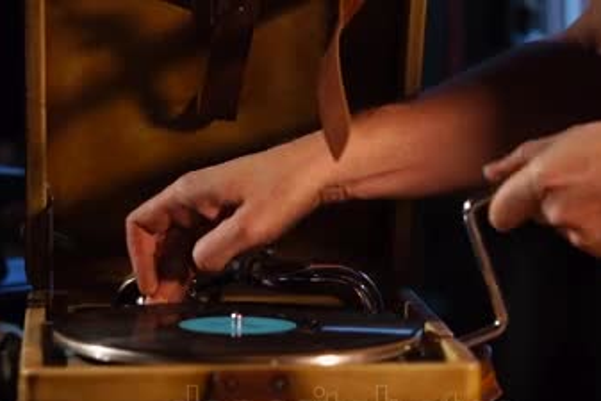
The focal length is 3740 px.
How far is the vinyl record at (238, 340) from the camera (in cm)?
256.8
